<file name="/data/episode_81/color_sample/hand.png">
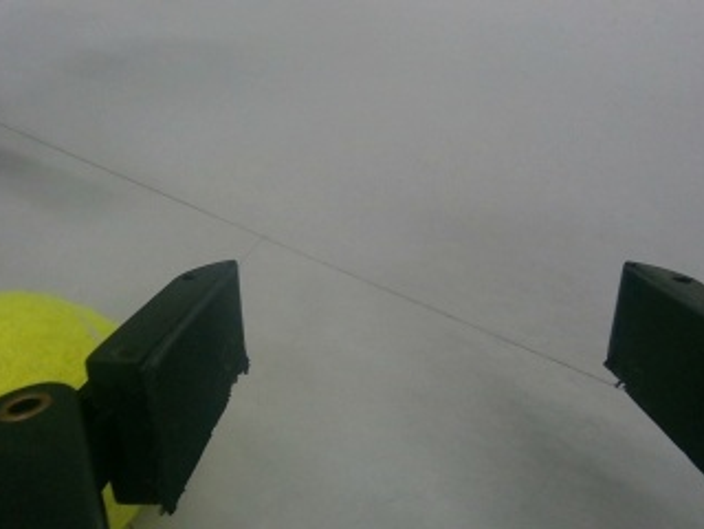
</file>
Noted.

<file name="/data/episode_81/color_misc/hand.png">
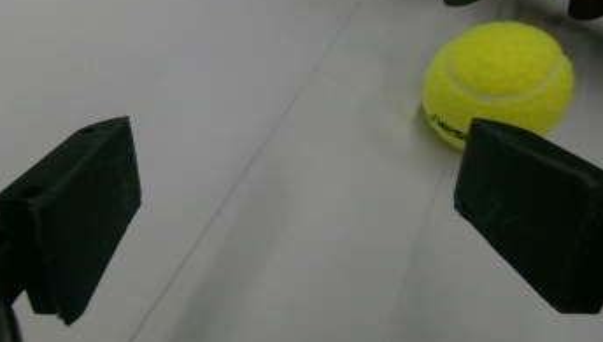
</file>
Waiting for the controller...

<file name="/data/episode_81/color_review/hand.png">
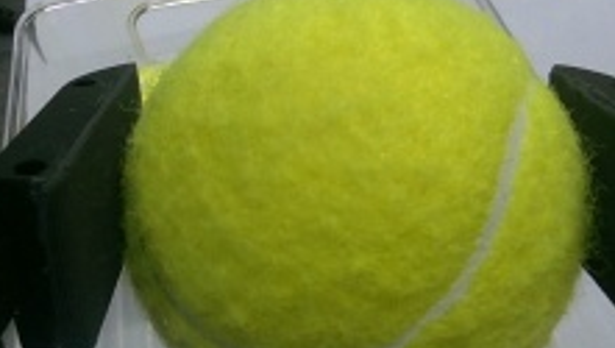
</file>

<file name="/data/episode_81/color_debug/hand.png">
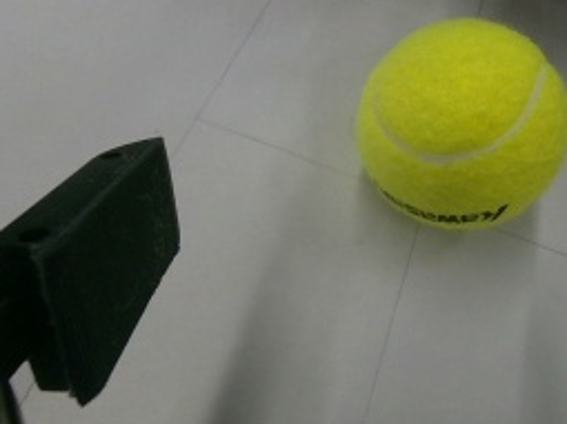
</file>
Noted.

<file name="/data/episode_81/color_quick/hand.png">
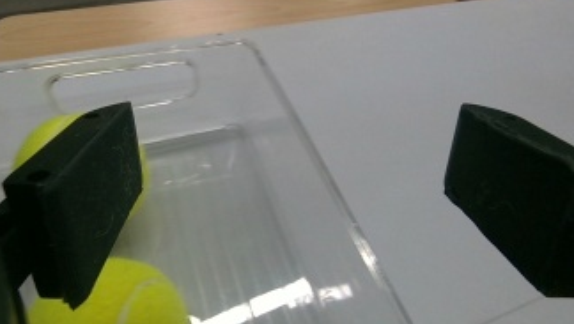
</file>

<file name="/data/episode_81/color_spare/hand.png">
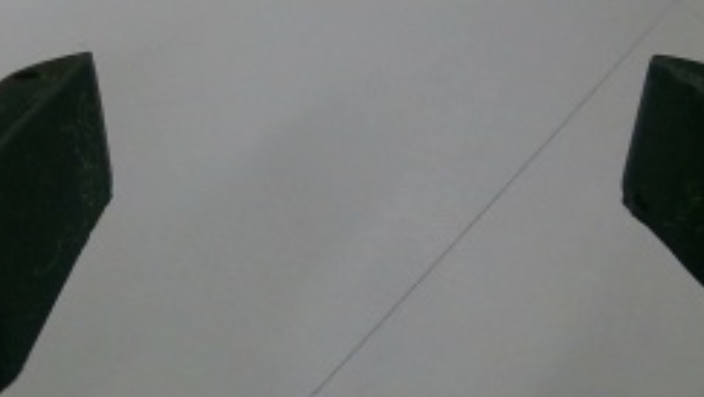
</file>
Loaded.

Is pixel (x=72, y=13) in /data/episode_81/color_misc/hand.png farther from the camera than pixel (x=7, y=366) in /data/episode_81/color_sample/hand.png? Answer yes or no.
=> Yes.
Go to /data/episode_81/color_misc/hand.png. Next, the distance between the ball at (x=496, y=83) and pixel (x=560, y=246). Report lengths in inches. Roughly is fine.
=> 5 in.
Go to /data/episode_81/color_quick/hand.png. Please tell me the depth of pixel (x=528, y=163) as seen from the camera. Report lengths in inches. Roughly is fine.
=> 3 in.
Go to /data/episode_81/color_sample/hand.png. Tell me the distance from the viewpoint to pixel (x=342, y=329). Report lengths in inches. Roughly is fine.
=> 6 in.
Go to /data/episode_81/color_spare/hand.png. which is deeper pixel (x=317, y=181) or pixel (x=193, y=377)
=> Pixel (x=317, y=181).
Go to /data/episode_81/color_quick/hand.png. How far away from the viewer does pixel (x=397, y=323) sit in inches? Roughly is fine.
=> 6 in.
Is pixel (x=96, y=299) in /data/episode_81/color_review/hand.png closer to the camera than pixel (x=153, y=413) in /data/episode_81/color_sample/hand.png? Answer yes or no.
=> No.
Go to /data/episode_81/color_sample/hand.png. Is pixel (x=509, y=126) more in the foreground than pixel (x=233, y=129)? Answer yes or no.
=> Yes.
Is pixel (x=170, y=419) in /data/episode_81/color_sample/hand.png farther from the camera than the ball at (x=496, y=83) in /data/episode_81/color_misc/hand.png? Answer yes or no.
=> No.
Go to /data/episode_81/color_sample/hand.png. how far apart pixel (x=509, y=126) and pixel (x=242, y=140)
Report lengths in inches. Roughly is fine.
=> 5 in.
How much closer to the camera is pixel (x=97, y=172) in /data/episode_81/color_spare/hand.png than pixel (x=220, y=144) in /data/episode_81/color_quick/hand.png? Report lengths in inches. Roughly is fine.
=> 7 in.
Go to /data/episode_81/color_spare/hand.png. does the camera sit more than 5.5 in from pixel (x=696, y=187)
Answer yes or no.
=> No.
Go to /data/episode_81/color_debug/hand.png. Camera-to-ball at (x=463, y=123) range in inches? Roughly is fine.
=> 5 in.
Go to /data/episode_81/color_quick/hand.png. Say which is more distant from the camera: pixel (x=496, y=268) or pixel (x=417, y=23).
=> Pixel (x=417, y=23).
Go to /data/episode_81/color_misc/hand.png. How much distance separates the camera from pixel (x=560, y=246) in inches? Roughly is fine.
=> 3 in.
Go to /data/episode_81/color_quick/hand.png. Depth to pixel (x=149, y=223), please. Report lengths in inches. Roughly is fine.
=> 9 in.
